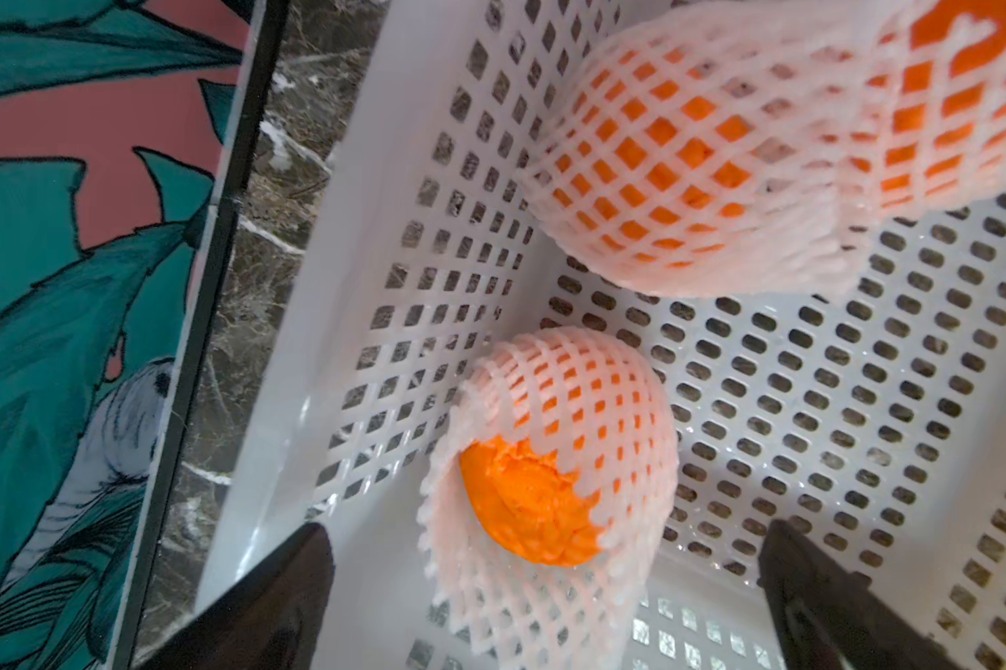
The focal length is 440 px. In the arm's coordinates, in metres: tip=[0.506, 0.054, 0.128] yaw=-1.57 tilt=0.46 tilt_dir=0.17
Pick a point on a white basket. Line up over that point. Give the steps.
White basket: pixel (952, 417)
Spot straight below the gripper: (550, 477)
Gap right in the image ≈ 0.158 m
Gap up in the image ≈ 0.002 m
Image right, in the arm's axes = (cos(yaw), sin(yaw)) = (cos(-1.57), sin(-1.57)) = (0.001, -1.000)
Image up, in the arm's axes = (-sin(yaw), cos(yaw)) = (1.000, 0.001)
Move = gap right × image right + gap up × image up = 0.158 × (0.001, -1.000) + 0.002 × (1.000, 0.001) = (0.002, -0.158) m
Goal = tip + move = (0.506, 0.054) + (0.002, -0.158) = (0.508, -0.104) m
Length of the move = √(0.002² + (-0.158)²) = 0.158 m
Lined up to begin with (within 0.02 m)? 0.158 ≥ 0.02, so no
